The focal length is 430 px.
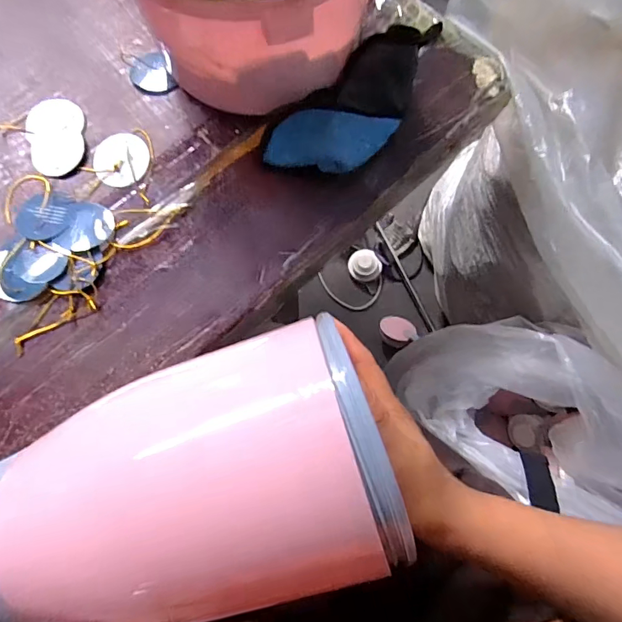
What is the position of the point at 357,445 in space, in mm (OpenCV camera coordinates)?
(20, 57, 186)

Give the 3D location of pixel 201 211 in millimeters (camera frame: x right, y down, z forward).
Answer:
(-99, -89, 391)

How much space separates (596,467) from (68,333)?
541 millimetres

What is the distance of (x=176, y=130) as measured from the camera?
1.352ft

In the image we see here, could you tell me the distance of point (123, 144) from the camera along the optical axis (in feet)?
1.327

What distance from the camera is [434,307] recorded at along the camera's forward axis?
1.087m

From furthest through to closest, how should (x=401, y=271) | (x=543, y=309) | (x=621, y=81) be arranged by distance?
1. (x=401, y=271)
2. (x=543, y=309)
3. (x=621, y=81)

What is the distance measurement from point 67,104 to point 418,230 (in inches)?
34.70

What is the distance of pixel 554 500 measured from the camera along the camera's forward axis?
1.484 feet

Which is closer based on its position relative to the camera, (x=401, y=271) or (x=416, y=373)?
(x=416, y=373)

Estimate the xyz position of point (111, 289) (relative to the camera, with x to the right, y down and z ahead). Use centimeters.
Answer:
(-17.0, -1.8, 37.0)

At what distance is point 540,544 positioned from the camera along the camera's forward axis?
26.3 centimetres

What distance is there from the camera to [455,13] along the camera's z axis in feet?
1.607

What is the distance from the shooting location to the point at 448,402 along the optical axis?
539 mm

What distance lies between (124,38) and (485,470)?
598 mm

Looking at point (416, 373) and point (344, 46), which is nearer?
point (344, 46)

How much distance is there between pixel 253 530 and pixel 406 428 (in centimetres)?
10.5

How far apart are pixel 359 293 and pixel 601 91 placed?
727mm

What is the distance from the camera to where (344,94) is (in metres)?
0.402

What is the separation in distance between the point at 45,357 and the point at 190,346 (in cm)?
11.7

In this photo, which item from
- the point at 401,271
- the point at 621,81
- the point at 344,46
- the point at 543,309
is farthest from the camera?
the point at 401,271

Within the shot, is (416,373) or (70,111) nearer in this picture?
(70,111)

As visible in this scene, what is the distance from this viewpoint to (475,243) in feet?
2.309
